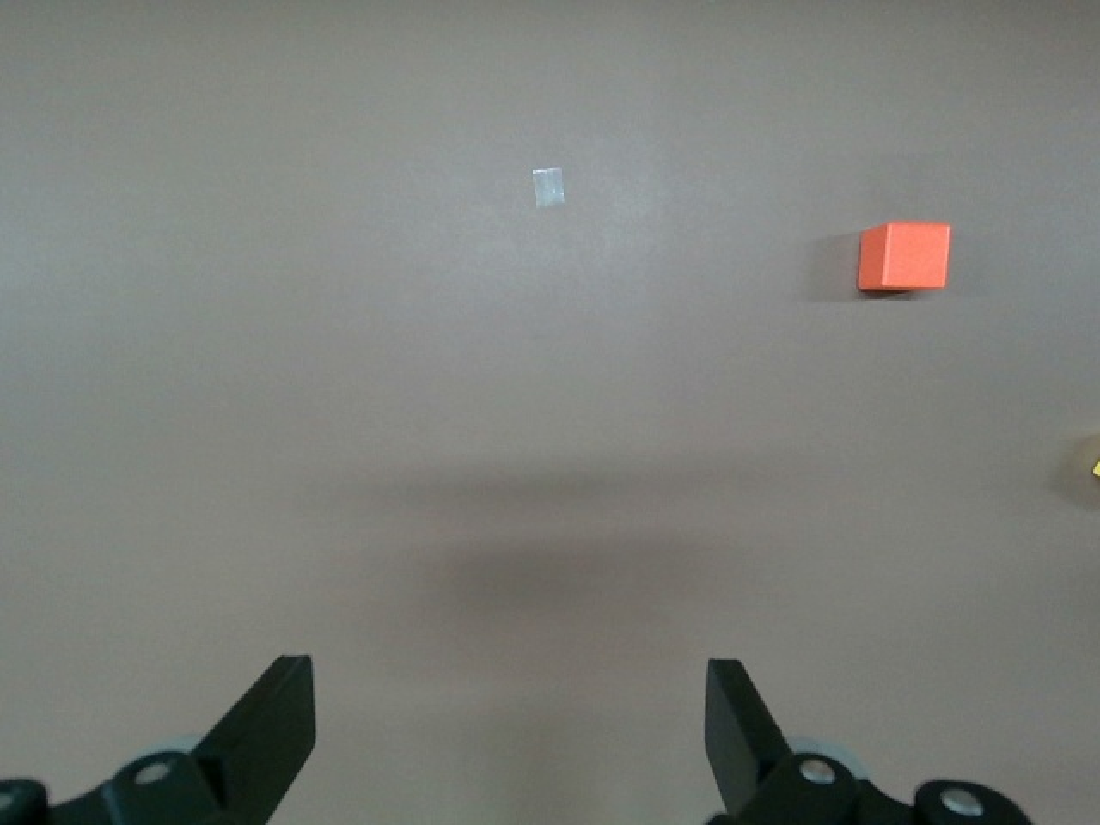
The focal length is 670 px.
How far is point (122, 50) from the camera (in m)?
0.55
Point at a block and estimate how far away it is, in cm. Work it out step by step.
Pixel: (903, 256)
Edges: (904, 222), (904, 289)
Apparent size = 289 - 222 = 67 px
Real size: about 5.2 cm
Distance = focal length * real size / apparent size = 670 * 5.2 / 67 = 52.0 cm
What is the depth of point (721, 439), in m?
0.58
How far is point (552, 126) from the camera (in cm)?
54.9
